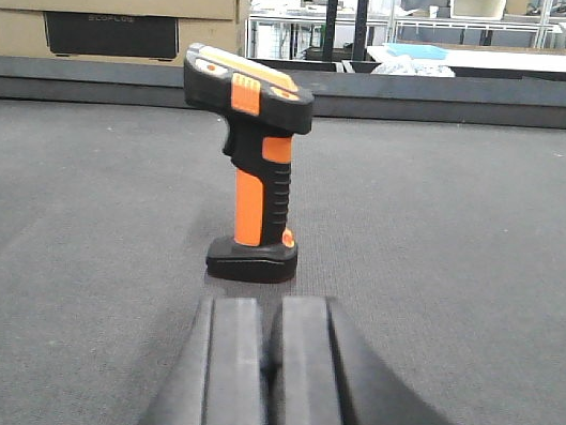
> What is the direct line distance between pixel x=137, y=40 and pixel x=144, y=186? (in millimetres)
479
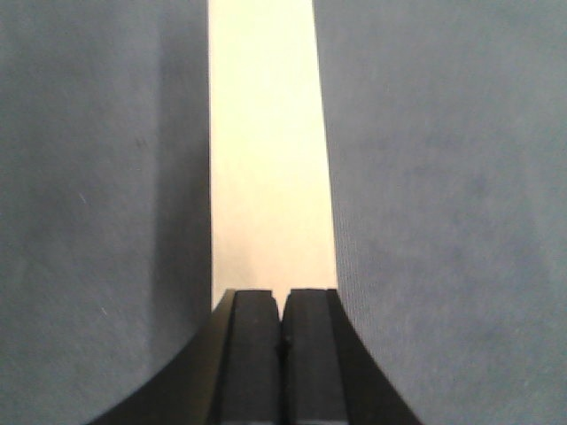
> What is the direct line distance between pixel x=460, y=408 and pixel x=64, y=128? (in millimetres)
379
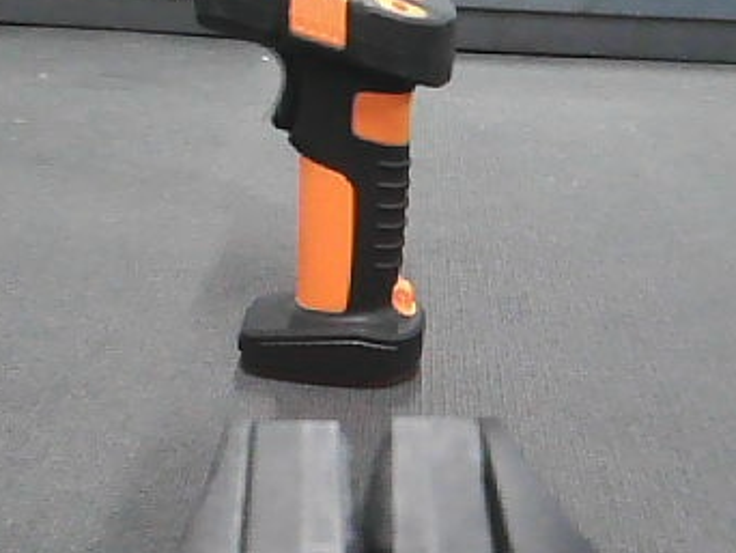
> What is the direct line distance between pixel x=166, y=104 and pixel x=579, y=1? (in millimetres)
394
